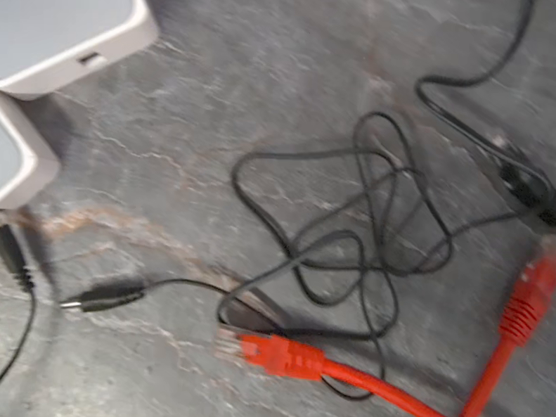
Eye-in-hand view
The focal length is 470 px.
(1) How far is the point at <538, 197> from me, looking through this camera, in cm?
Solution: 19.1 centimeters
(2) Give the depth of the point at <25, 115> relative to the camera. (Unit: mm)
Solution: 198 millimeters
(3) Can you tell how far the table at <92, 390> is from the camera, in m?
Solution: 0.197 meters
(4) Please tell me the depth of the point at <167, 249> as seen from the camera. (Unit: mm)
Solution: 198 millimeters
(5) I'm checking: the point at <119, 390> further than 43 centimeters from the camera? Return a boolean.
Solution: false
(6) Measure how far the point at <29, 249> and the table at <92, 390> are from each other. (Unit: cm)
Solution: 6.1 centimeters
